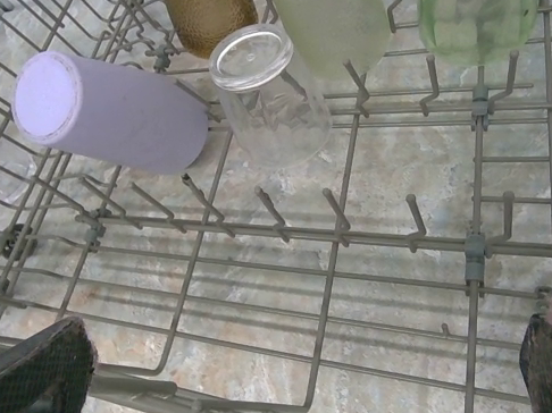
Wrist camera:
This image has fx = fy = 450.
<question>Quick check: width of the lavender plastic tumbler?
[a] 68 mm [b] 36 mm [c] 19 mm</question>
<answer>a</answer>
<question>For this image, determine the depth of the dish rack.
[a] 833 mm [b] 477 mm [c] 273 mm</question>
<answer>c</answer>
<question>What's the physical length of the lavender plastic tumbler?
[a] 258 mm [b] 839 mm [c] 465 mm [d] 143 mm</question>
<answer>d</answer>
